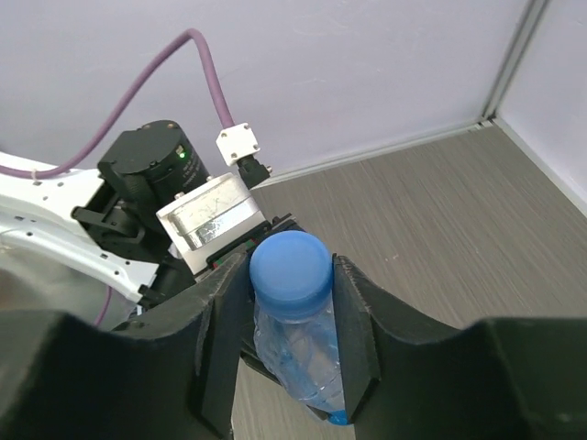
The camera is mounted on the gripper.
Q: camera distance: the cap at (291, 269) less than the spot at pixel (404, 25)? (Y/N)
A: Y.
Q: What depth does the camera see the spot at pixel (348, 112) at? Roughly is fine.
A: 0.76 m.
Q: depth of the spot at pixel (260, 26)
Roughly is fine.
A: 0.58 m.
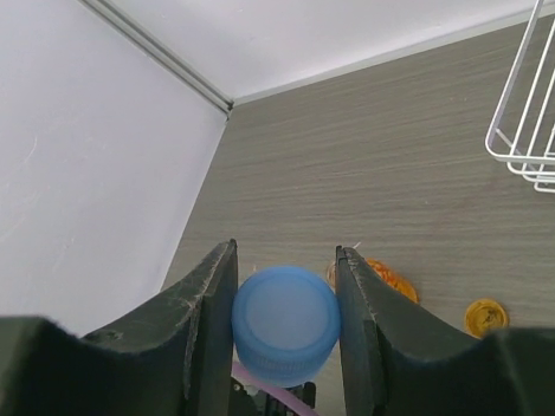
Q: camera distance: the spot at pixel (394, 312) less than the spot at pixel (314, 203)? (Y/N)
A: Y.
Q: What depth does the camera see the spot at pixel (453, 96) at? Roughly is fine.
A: 0.62 m.
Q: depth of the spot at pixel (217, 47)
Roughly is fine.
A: 0.92 m.
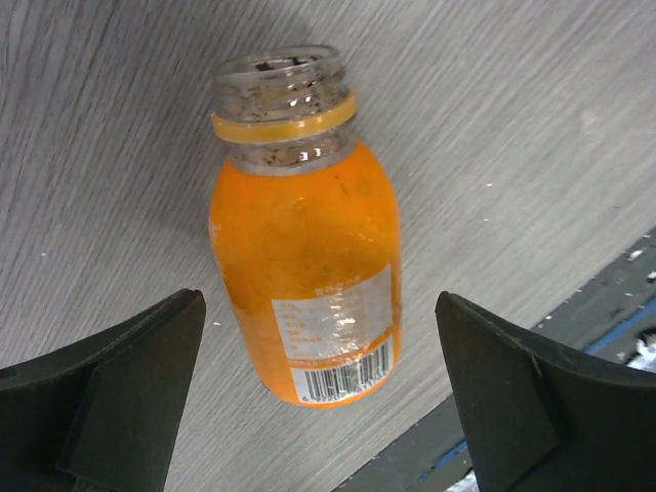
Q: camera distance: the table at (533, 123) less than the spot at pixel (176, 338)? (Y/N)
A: N.
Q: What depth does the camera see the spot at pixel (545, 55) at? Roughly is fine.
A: 0.15 m.
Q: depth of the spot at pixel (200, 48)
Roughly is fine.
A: 0.13 m.
